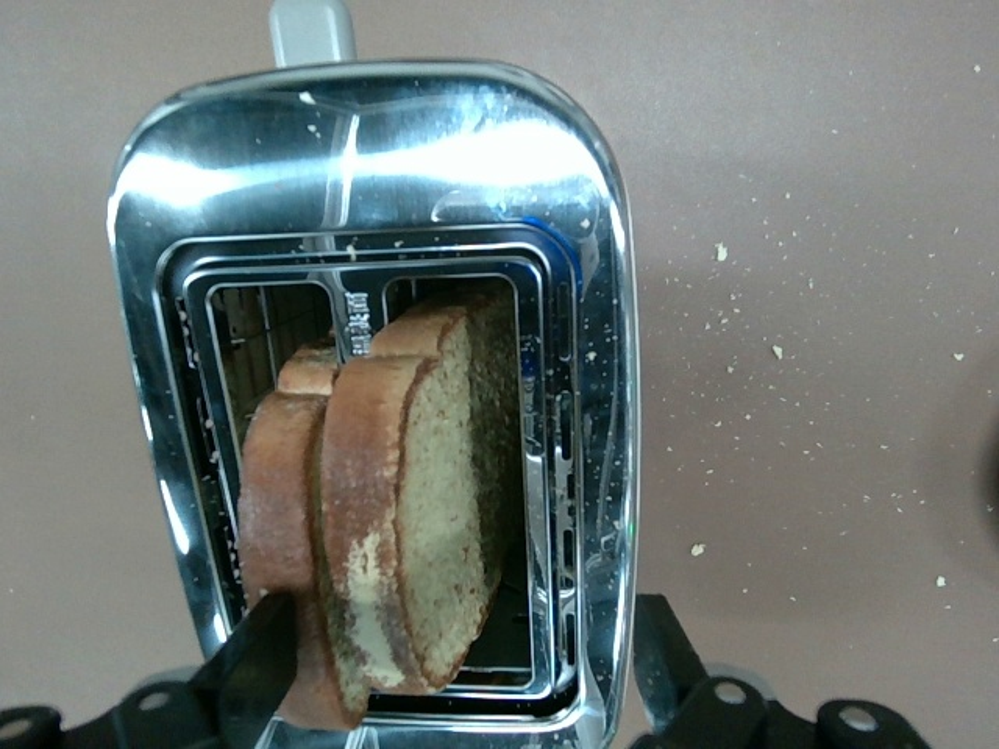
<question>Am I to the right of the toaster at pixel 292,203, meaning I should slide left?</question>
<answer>yes</answer>
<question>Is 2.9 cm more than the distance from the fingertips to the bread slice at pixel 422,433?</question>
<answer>no</answer>
